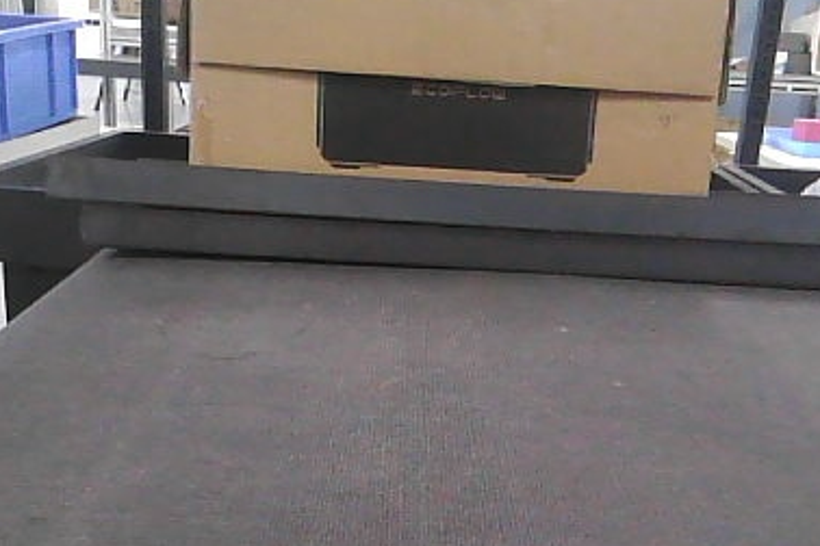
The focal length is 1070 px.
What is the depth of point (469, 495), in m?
0.521
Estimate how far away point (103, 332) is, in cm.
73.0
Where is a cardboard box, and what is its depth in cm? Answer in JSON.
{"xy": [369, 48], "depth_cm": 88.8}
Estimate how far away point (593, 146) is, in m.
0.918
